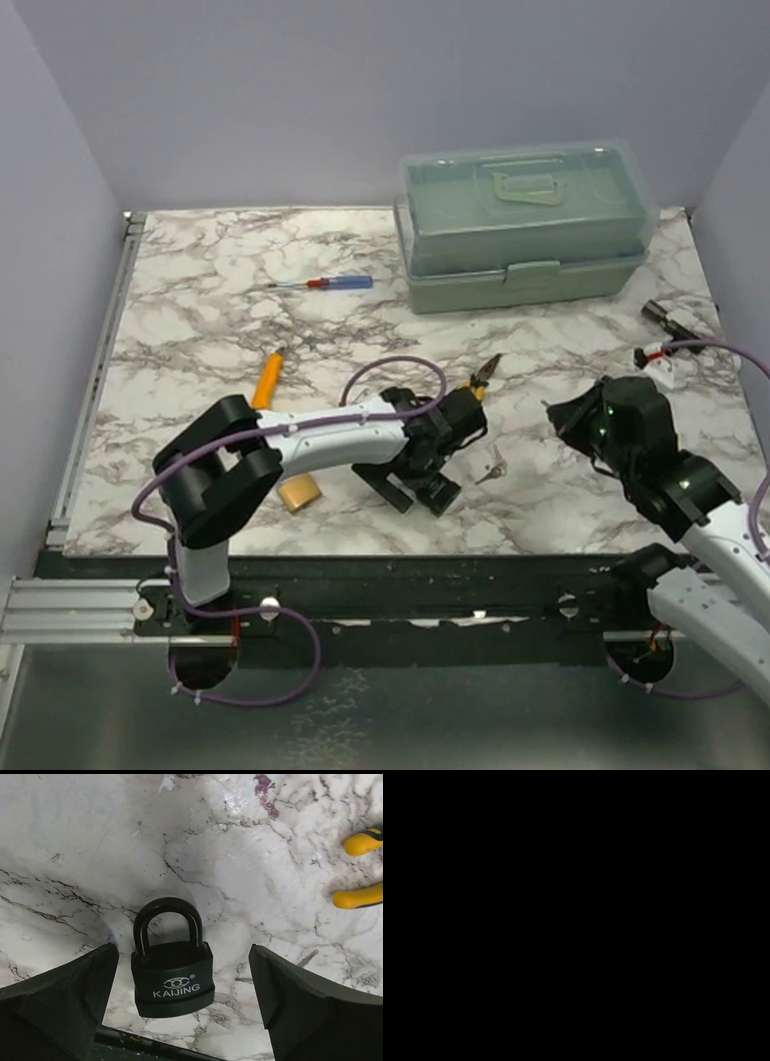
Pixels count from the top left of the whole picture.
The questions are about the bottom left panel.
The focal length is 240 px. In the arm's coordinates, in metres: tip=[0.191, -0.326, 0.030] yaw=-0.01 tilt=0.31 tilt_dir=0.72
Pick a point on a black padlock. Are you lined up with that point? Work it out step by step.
Black padlock: at (174, 978)
Going straight down, the gripper lands at: (183, 949)
Error right in the picture: about -0.008 m
Error up in the picture: about -0.013 m
Picture right, in the arm's axes = (cos(yaw), sin(yaw)) = (cos(-0.01), sin(-0.01)) = (1.000, -0.010)
Picture up, in the arm's axes = (-sin(yaw), cos(yaw)) = (0.010, 1.000)
Move = error right * picture right + error up * picture up = -0.008 * (1.000, -0.010) + (-0.013) * (0.010, 1.000) = (-0.008, -0.013) m
New position = tip + move = (0.191, -0.326) + (-0.008, -0.013) = (0.183, -0.339) m
Distance to move = sqrt((-0.008)^2 + (-0.013)^2) = 0.015 m
Lined up (within 0.02 m)? 0.015 < 0.02, so yes
